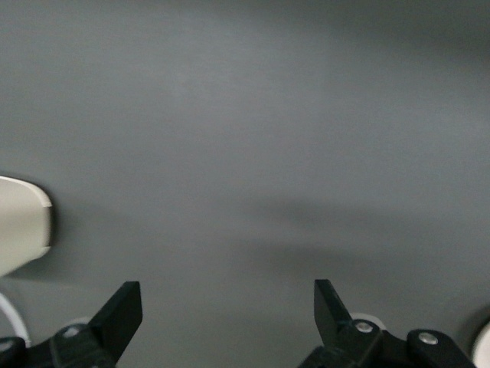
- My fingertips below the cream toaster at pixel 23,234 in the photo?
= yes
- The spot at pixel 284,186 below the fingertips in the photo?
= no
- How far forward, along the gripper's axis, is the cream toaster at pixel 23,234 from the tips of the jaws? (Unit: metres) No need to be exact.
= 0.26
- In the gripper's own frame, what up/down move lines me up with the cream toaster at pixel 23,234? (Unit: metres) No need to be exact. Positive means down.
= 0.03
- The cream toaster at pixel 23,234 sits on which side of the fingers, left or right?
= left
